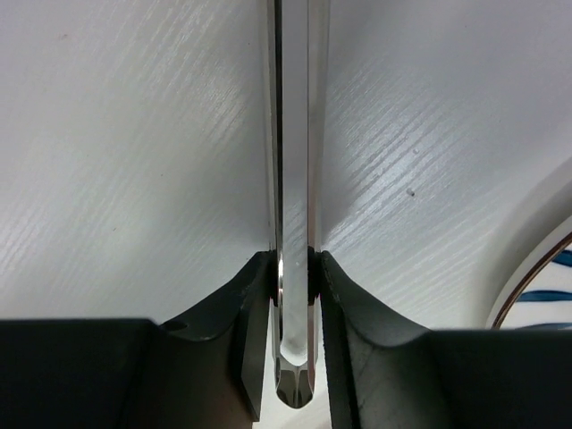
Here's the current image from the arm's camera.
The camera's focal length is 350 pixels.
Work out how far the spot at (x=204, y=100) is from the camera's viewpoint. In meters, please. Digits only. 0.122
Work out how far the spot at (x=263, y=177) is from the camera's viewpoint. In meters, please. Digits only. 0.138
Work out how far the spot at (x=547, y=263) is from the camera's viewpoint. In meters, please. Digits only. 0.132
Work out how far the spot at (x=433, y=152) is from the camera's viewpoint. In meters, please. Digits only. 0.129
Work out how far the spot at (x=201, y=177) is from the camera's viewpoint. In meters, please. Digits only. 0.139
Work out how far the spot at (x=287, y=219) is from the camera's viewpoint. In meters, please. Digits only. 0.135
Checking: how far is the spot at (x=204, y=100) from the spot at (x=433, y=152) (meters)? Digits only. 0.085
